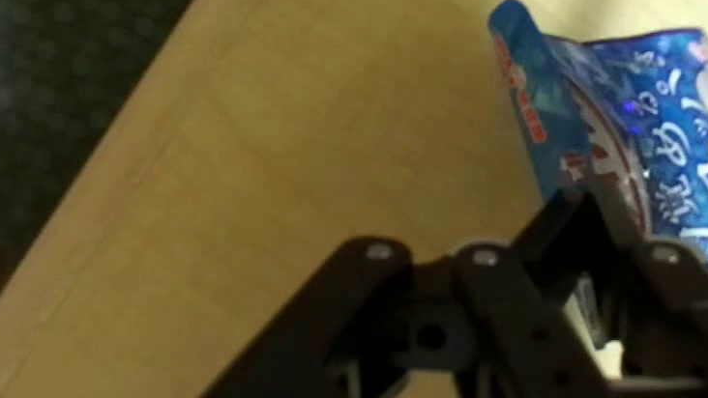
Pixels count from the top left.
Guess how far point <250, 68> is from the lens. 0.249 meters
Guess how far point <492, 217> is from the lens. 0.241 meters
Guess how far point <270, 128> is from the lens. 0.250 meters
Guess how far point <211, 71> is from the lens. 0.252 meters
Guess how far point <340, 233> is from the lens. 0.249 meters
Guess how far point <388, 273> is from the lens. 0.118 meters
